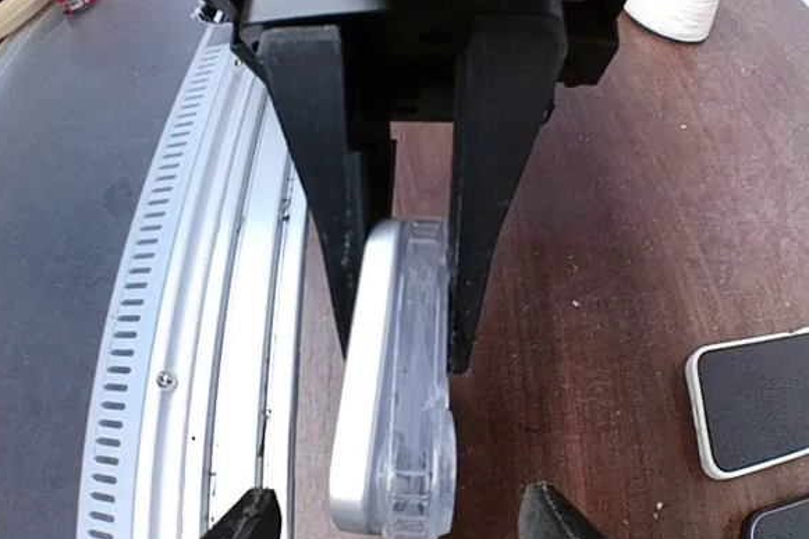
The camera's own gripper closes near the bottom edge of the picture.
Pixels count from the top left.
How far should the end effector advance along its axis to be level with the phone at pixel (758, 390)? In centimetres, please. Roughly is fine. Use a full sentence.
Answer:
Along where the gripper points, the separation between its tips and the phone at pixel (758, 390) is 10 centimetres.
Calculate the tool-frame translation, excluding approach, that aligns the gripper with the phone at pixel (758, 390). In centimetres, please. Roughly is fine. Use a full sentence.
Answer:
The sideways and vertical offset from the gripper's axis to the phone at pixel (758, 390) is 21 centimetres right and 6 centimetres down.
